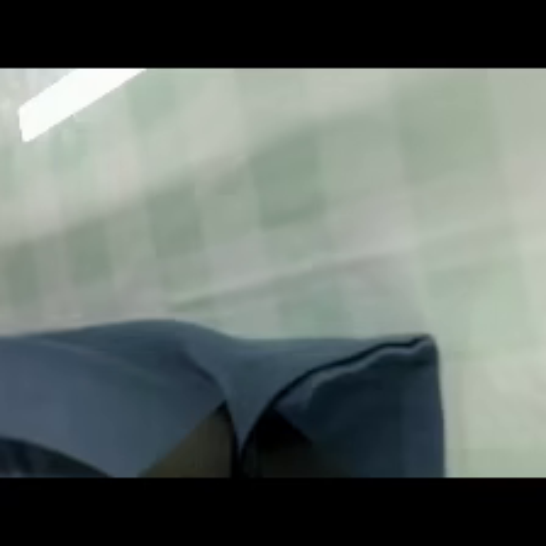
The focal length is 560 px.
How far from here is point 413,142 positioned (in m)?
0.254

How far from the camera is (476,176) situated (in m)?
0.241

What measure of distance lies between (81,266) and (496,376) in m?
0.271

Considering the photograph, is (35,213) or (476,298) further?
(35,213)

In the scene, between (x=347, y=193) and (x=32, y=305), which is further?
(x=32, y=305)

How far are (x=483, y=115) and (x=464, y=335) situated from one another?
0.095 metres

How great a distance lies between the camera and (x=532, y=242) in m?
0.232

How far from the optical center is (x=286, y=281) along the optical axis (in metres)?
0.300

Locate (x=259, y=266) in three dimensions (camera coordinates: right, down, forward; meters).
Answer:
(0.012, -0.020, 0.309)

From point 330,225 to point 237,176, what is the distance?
6.3 cm

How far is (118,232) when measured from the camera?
367 millimetres

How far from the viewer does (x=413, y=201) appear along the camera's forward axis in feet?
0.843

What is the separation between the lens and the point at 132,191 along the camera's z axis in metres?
0.356

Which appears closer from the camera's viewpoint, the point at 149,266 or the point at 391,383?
the point at 391,383

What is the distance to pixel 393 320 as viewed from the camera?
0.268 metres

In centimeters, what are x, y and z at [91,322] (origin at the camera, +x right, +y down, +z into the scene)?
(-10.2, 1.4, 39.2)

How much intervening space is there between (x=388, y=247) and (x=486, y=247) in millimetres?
43

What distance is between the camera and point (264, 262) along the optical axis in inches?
12.07

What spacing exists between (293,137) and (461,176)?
0.285 ft

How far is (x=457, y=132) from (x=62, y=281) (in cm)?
28.0

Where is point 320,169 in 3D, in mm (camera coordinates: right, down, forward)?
(42, -67, 281)
